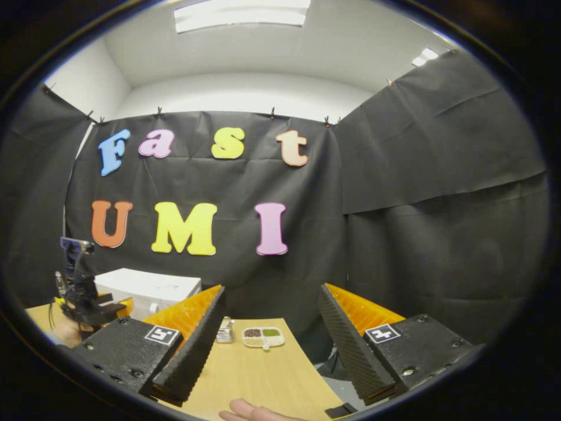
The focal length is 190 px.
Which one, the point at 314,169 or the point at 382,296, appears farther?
the point at 314,169

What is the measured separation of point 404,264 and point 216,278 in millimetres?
922

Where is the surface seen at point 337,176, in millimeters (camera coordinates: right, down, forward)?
(352, -239, 1139)

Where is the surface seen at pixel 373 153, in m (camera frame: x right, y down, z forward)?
(0.499, -0.354, 0.912)

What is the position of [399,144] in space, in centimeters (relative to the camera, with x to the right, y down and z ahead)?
(57.7, -37.0, 75.3)

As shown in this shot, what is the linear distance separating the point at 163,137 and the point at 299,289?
1313 mm

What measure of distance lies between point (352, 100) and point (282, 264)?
1657mm

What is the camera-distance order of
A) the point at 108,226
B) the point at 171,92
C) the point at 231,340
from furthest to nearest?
the point at 171,92
the point at 108,226
the point at 231,340

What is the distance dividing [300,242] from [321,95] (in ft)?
4.542

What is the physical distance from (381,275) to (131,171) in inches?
59.69

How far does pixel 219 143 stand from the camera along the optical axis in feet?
3.391

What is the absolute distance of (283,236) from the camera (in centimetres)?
101.6

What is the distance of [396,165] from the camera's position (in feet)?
2.552

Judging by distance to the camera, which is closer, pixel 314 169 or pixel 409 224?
pixel 409 224

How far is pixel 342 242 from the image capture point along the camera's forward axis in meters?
1.050

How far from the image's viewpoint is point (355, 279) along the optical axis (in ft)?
3.100

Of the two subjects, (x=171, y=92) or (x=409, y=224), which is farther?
(x=171, y=92)

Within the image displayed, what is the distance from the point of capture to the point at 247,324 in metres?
0.781

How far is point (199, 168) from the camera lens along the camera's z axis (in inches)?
39.17

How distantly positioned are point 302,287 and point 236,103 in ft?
4.769

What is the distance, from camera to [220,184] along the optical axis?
1011mm

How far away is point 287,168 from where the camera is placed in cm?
109.0

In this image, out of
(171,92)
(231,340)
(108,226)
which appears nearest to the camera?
(231,340)
